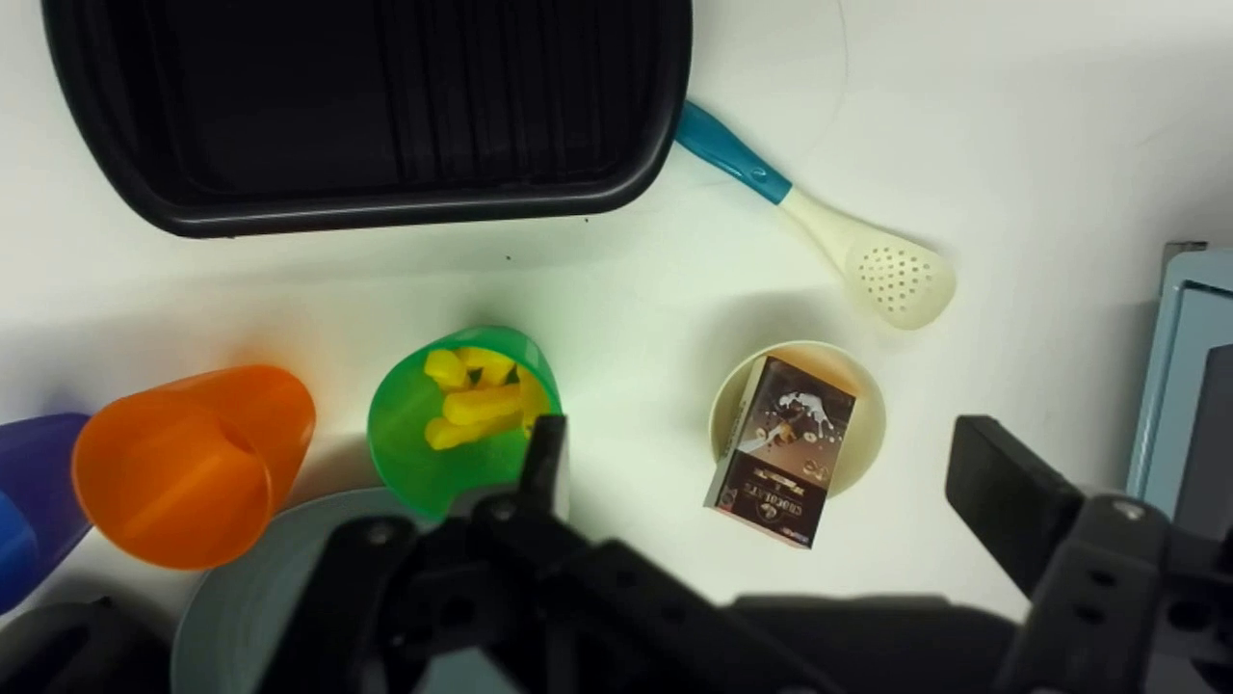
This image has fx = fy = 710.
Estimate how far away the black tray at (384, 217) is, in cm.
30.3
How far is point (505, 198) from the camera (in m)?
0.300
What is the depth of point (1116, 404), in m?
0.363
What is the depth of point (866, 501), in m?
0.378
